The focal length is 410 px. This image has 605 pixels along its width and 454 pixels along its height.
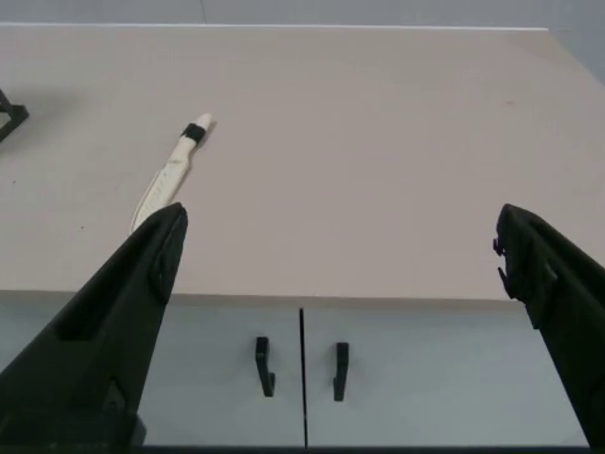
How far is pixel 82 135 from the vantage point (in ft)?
1.580

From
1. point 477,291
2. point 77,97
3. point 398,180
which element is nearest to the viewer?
point 477,291

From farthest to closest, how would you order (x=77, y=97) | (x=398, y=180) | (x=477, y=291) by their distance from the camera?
(x=77, y=97)
(x=398, y=180)
(x=477, y=291)

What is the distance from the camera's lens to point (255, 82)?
560 millimetres

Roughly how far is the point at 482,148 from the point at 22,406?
18.32 inches

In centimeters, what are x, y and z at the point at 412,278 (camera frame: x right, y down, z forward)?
(8.8, 4.1, 32.7)

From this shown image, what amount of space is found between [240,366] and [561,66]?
605 millimetres

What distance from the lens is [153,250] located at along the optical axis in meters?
0.097

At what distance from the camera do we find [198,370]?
42.7cm

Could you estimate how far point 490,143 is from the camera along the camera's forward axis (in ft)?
1.484

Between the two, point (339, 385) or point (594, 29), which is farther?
point (594, 29)

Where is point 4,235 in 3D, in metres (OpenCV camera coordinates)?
(-0.267, 0.007, 0.374)

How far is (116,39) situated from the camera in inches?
26.64

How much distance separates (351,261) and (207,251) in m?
0.122

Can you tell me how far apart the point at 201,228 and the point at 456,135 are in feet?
0.991

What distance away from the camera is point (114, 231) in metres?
0.373

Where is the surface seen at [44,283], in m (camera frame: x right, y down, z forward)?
(-0.208, 0.045, 0.335)

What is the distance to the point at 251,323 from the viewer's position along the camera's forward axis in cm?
36.6

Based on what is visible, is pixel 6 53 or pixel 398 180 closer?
pixel 398 180

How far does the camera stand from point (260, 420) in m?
0.523

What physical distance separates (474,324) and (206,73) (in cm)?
47.4

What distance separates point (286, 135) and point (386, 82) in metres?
0.180

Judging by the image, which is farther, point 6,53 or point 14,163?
point 6,53
